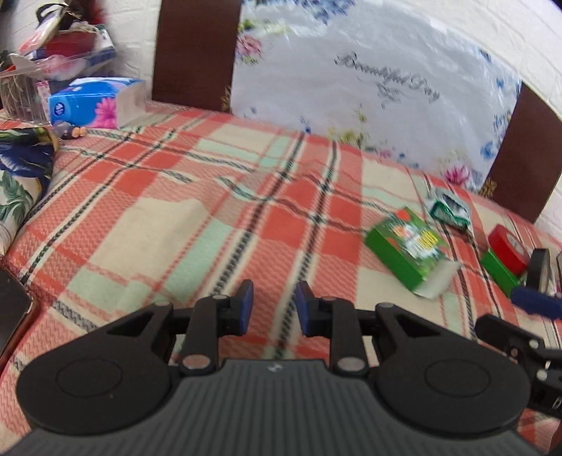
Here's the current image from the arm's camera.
I'd like the distance from the camera to the spot at pixel (75,299). (in millimeters)
119 millimeters

I'd like the distance from the camera to the spot at pixel (236,318). (in millimeters)
94 millimeters

I'd like the distance from the camera to the spot at pixel (83,48). (in millimeters)
278 millimeters

